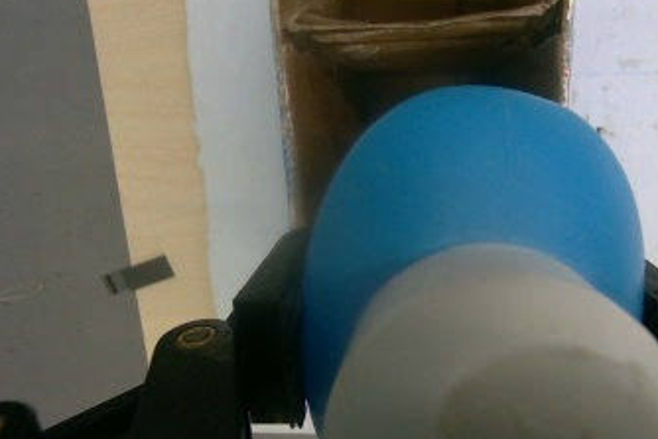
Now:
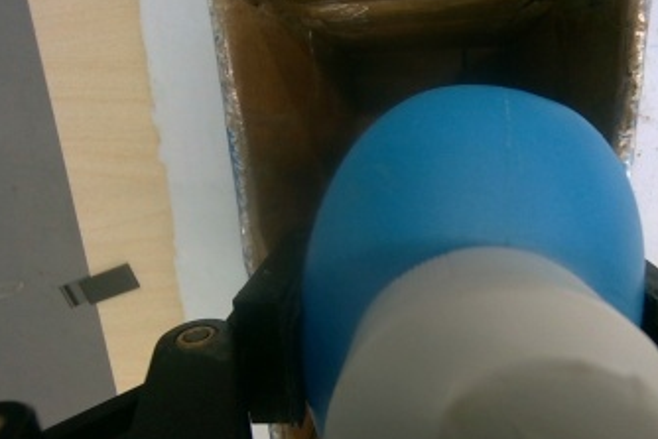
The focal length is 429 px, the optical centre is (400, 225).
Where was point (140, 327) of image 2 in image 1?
[173, 312]
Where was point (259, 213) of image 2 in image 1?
[302, 199]
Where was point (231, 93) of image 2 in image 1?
[286, 114]
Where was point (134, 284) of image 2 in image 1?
[170, 273]
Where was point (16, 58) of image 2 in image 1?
[46, 72]
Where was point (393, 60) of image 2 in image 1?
[398, 83]
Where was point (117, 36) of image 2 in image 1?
[166, 61]
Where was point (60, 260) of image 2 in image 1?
[78, 263]
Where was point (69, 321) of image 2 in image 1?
[84, 322]
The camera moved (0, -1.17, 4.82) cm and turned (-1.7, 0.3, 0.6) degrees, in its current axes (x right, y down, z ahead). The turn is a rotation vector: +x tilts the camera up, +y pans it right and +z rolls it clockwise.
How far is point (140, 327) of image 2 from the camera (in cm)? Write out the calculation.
Same point in image 1: (173, 312)
Lens distortion: small
Corrected for the turn = (173, 312) rotated by (1.7, -0.3, -0.6) degrees = (172, 301)
Parallax in x = 172 − 140 = 32 px
Pixels from centre = 172 − 400 = -228 px
Depth = (focal length × move right − pixels from centre × move ahead) / parallax = (429 × 0 − (-228) × 4.82) / 32 = (0 − (-1098.96)) / 32 = 1098.96 / 32 = 34.3 cm
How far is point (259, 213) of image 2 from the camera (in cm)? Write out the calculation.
Same point in image 1: (302, 199)
Lens distortion: small
Corrected for the turn = (302, 199) rotated by (1.7, -0.3, -0.6) degrees = (299, 187)
Parallax in x = 299 − 259 = 40 px
Pixels from centre = 299 − 400 = -101 px
Depth = (focal length × move right − pixels from centre × move ahead) / parallax = (429 × 0 − (-101) × 4.82) / 40 = (0 − (-486.82)) / 40 = 486.82 / 40 = 12.2 cm
